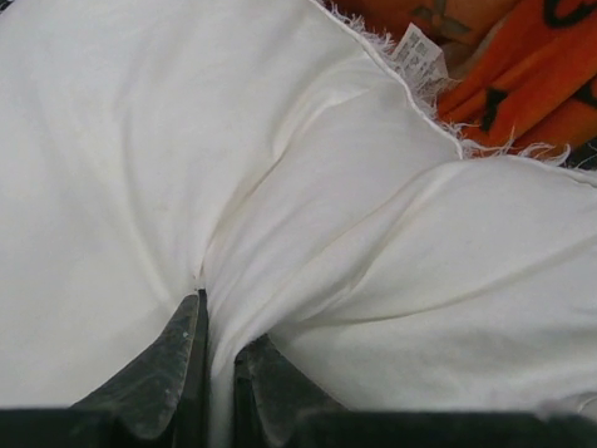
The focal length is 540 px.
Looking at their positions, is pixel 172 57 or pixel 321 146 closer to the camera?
pixel 321 146

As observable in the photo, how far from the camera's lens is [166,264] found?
0.171 m

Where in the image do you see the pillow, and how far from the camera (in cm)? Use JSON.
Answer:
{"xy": [84, 165], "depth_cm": 18.6}

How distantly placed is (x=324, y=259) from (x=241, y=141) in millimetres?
59

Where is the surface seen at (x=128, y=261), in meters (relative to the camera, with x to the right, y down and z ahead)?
(-0.057, 0.013, 0.177)

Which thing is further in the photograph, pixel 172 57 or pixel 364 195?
pixel 172 57

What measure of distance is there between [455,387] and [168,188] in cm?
10.4

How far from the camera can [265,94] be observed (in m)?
0.188

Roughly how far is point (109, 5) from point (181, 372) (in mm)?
171

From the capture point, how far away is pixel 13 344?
0.172m

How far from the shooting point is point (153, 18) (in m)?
0.206

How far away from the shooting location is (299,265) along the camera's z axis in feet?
0.461

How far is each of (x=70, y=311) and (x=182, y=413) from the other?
11.8cm

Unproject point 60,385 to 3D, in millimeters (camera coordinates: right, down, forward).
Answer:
(-78, 53, 168)

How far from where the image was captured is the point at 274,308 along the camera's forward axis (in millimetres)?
131

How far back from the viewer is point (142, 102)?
0.191 m

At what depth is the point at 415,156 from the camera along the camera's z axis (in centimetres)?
17.0

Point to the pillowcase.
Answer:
(585, 40)

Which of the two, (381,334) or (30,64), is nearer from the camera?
(381,334)
